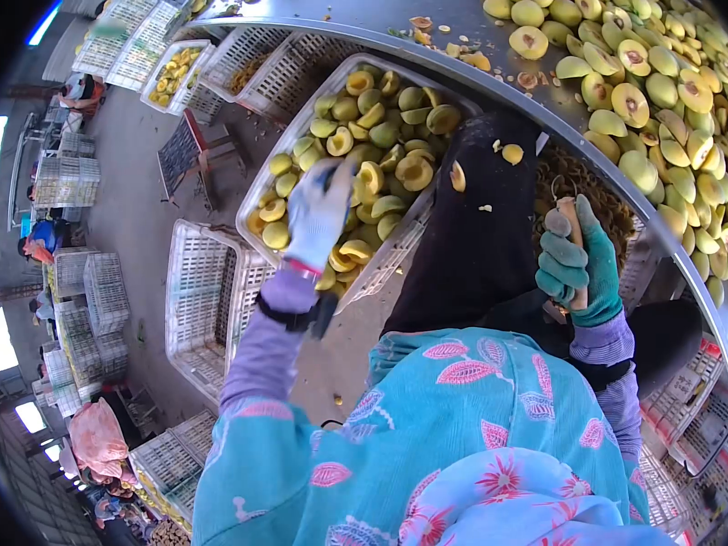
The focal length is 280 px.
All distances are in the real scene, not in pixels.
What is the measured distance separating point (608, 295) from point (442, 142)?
1.345 feet

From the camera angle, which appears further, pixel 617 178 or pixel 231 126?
pixel 231 126

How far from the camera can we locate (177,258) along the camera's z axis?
2.393 feet

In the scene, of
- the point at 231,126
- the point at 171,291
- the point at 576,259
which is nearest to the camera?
the point at 576,259

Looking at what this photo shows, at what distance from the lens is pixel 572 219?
8.52 inches

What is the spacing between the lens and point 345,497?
0.12 meters

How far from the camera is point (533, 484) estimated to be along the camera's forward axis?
9.8cm

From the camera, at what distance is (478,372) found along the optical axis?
0.20 meters

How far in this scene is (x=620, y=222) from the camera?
1.371ft

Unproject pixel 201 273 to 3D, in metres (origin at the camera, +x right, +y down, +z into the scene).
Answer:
(-0.562, -0.003, 0.846)

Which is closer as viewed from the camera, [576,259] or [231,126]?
[576,259]

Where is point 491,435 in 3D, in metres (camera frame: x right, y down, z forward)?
(0.088, 0.114, 0.157)

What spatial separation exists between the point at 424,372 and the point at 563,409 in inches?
5.28

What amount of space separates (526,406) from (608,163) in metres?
0.31

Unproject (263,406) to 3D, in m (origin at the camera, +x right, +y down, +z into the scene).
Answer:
(-0.097, 0.123, 0.229)

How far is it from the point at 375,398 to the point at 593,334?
0.25 metres

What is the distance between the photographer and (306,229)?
1.015ft

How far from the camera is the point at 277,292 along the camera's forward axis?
292 millimetres

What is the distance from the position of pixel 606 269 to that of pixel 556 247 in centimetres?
6.3

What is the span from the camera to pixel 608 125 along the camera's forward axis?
230mm

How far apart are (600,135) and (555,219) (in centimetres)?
19.3

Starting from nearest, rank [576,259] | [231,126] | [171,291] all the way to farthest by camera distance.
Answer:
[576,259] < [171,291] < [231,126]
